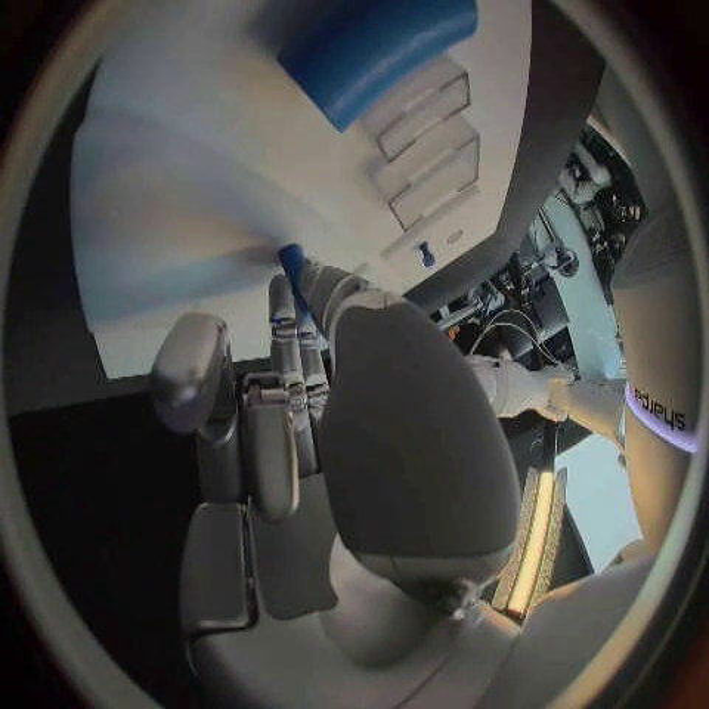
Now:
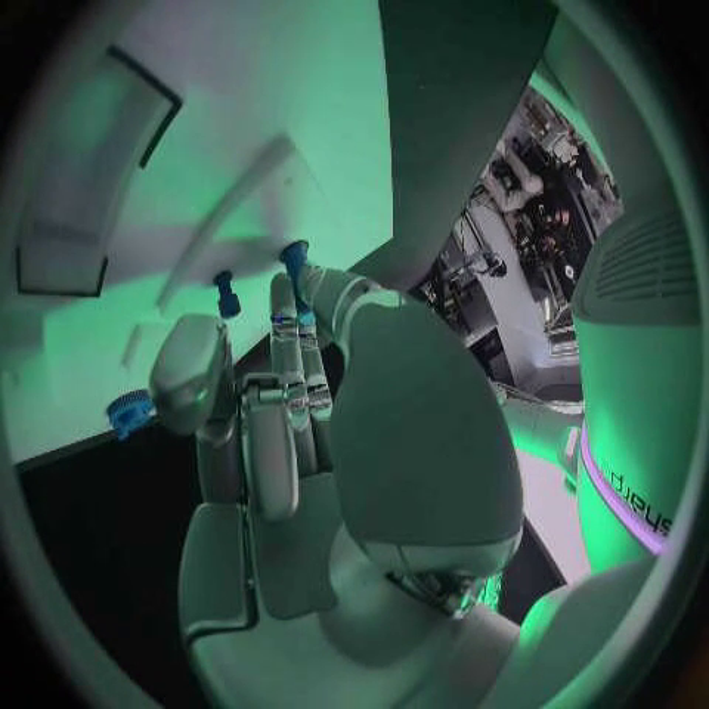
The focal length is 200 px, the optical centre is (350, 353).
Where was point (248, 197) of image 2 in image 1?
[453, 207]
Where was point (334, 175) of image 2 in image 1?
[482, 200]
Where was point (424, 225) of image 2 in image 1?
[512, 225]
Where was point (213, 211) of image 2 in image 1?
[439, 210]
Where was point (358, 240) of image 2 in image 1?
[477, 234]
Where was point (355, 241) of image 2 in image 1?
[475, 235]
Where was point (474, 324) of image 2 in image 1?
[546, 320]
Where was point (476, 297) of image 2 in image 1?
[548, 293]
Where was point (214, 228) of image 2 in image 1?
[436, 218]
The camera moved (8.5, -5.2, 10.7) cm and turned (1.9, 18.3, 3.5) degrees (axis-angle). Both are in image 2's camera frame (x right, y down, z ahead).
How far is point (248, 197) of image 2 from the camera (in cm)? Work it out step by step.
Match in image 1: (453, 207)
Lens distortion: too large to triangulate
Depth ≈ 7.6 cm
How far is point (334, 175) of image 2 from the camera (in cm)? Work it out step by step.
Match in image 1: (482, 200)
Lens distortion: too large to triangulate
Depth ≈ 9.8 cm
